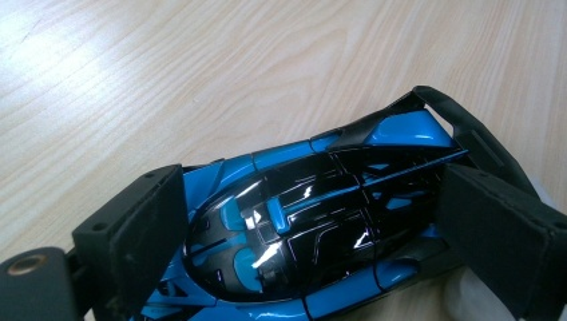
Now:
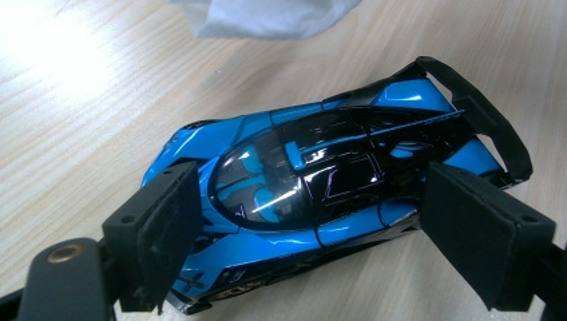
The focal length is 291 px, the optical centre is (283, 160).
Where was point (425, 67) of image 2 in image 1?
[423, 98]
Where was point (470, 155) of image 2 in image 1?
hidden
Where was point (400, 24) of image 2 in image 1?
[392, 39]
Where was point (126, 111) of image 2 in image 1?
[94, 151]
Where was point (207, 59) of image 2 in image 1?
[185, 86]
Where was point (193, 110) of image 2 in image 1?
[168, 147]
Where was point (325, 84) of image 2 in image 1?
[312, 111]
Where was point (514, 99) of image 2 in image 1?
[515, 120]
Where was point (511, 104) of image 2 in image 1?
[512, 126]
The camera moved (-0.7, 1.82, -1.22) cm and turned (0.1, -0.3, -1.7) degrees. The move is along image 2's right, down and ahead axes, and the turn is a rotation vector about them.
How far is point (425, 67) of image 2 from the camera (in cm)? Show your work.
In image 1: (423, 98)
Lens distortion: small
Without the rotation = (423, 98) rotated by (-0.1, 0.3, 1.7) degrees = (427, 103)
Parallax in y = 103 - 67 = 36 px
Pixels from centre = 103 - 160 = -57 px
Depth = (focal length * move down - pixels from centre * move ahead) / parallax = (291 * 1.82 - (-57) * (-1.22)) / 36 = (529.62 - 69.54) / 36 = 460.08 / 36 = 12.8 cm
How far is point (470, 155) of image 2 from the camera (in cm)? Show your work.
In image 1: hidden, so can't triangulate
Estimated depth ≈ 9.9 cm
